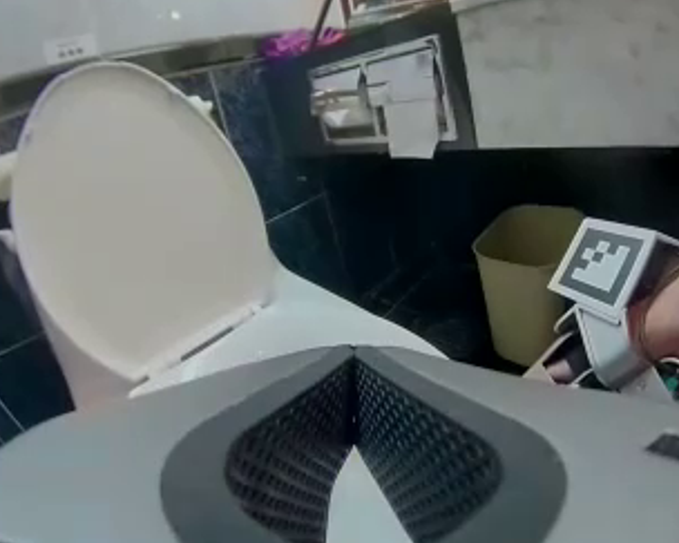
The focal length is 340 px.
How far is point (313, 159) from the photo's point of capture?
2.946ft

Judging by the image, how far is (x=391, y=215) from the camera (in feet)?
3.850

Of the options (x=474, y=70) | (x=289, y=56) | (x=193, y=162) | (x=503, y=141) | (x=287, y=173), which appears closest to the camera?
(x=474, y=70)

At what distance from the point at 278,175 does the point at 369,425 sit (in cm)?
80.8

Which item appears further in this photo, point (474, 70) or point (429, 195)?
point (429, 195)

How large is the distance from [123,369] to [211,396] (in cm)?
45.7

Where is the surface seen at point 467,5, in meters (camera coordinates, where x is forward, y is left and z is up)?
(0.332, -0.172, 0.339)

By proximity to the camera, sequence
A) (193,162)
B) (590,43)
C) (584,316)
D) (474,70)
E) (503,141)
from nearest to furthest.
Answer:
(584,316)
(590,43)
(474,70)
(503,141)
(193,162)

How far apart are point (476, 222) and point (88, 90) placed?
1.038 metres

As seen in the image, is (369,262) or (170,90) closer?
(170,90)

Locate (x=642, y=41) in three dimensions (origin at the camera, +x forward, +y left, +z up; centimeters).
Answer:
(23.1, -33.7, 22.6)

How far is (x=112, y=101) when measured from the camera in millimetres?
403

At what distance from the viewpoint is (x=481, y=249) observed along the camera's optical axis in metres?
0.744

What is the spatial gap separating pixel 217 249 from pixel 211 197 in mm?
82

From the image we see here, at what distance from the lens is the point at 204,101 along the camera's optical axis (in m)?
0.657

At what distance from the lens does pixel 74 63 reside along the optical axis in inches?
18.26

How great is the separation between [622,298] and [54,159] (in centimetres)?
62.2

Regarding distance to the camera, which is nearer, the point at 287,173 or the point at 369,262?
the point at 287,173

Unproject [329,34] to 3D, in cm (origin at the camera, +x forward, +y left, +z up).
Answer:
(66.2, 2.8, 55.1)

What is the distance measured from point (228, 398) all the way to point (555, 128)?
0.468m

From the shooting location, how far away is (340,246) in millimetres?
1049

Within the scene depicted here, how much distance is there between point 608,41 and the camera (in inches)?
10.10

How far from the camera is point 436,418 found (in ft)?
0.244
